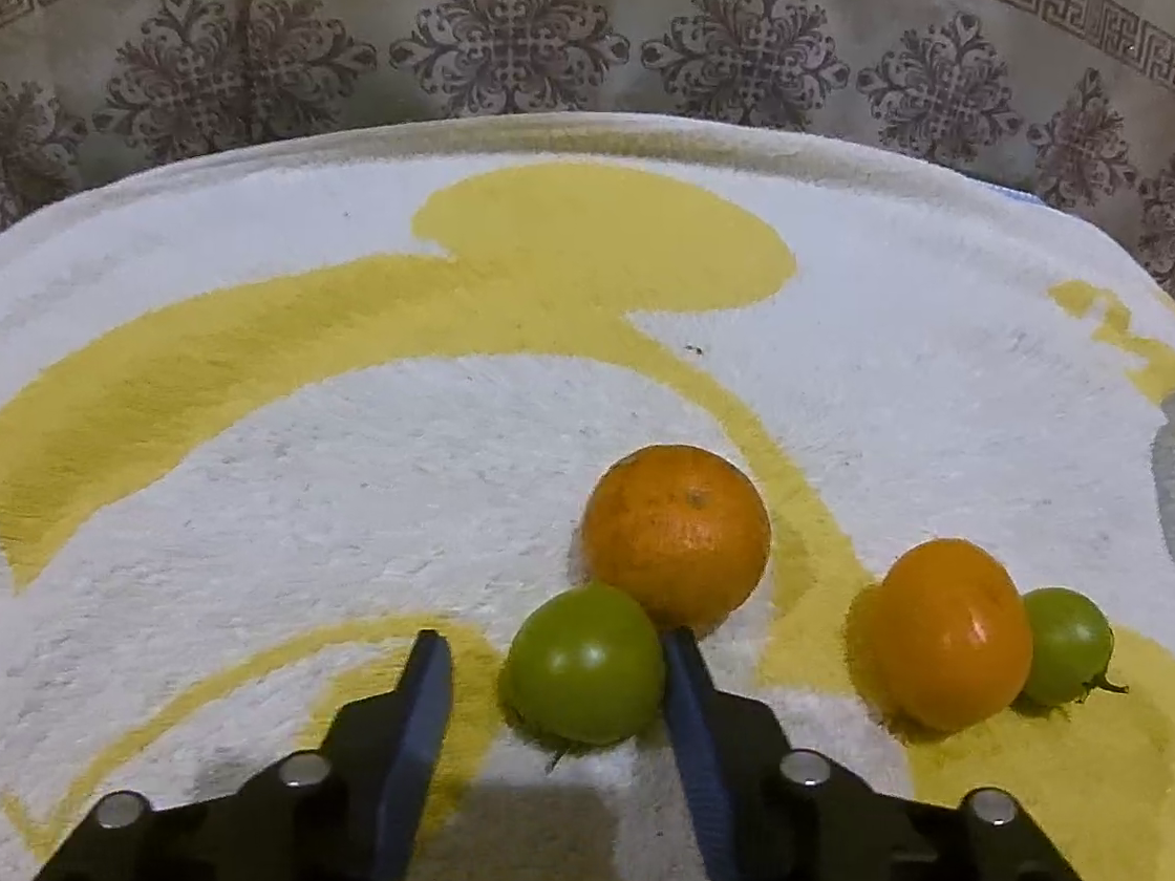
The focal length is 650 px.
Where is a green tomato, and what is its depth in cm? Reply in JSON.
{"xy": [588, 667], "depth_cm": 10.7}
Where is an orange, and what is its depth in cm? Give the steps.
Location: (675, 530)
Endpoints: (601, 477), (754, 587)
Size in pixels = sqrt((754 - 601)^2 + (587 - 477)^2) = 188 px
Real size: about 3.8 cm
Depth = focal length * real size / size in pixels = 650 * 3.8 / 188 = 13.1 cm
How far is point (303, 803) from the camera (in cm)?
7.0
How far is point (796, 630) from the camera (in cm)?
13.6
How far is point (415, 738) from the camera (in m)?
0.090
